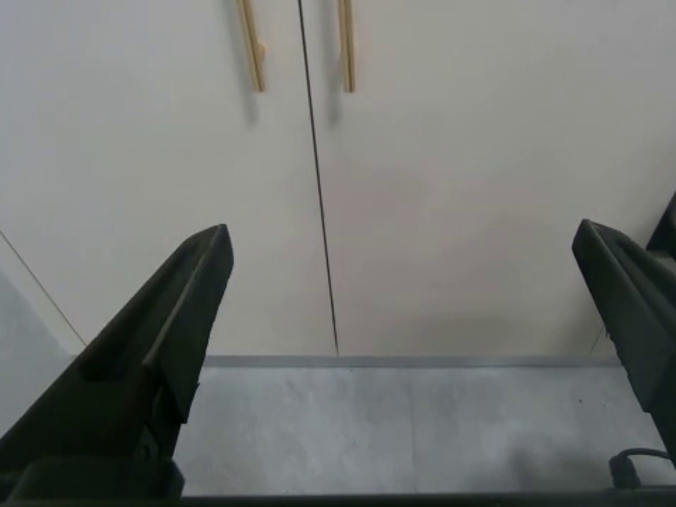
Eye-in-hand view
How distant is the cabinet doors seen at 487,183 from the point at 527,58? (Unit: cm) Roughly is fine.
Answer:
~14 cm
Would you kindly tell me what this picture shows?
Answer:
Two closed, pale doors with thin gold-toned handles stand above a grey surface, with dark gripper fingers on either side of the view and a bit of black cable at the lower right.
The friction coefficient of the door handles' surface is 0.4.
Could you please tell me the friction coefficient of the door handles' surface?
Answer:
It is 0.4.
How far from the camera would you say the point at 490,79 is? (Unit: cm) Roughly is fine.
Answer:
~42 cm
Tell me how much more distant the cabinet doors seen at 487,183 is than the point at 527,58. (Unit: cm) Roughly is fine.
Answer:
~10 cm
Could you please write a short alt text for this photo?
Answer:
A dark two-fingered gripper faces a pair of pale doors with slim vertical handles.
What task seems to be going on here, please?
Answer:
The gripper is open in front of closed doors, perhaps about to open them, though the task isn't certain.
